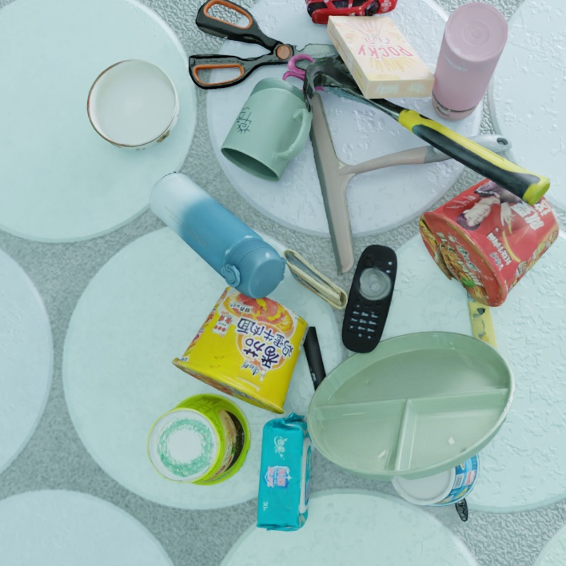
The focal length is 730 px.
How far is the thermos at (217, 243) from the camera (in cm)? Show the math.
Edge pixels: (155, 183), (275, 287)
Actual span across the line of sight ≈ 18.4 cm
Span in pixels = √((275 − 155)² + (287 − 183)²) = 159 px
Distance from the camera = focal length × actual span / span in pixels = 730 × 18.4 / 159 = 84.5 cm
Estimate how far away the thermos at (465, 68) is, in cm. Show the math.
Edge pixels: (485, 3), (446, 119)
Actual span across the line of sight ≈ 14.1 cm
Span in pixels = √((485 − 446)² + (119 − 3)²) = 122 px
Distance from the camera = focal length × actual span / span in pixels = 730 × 14.1 / 122 = 84.4 cm
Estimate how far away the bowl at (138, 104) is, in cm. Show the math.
Edge pixels: (86, 103), (179, 103)
Actual span across the line of sight ≈ 11.8 cm
Span in pixels = 179 − 86 = 93 px
Distance from the camera = focal length × actual span / span in pixels = 730 × 11.8 / 93 = 92.6 cm
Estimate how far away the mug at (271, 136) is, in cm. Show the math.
Edge pixels: (296, 87), (247, 172)
Actual span across the line of sight ≈ 12.0 cm
Span in pixels = √((296 − 247)² + (172 − 87)²) = 98 px
Distance from the camera = focal length × actual span / span in pixels = 730 × 12.0 / 98 = 89.4 cm
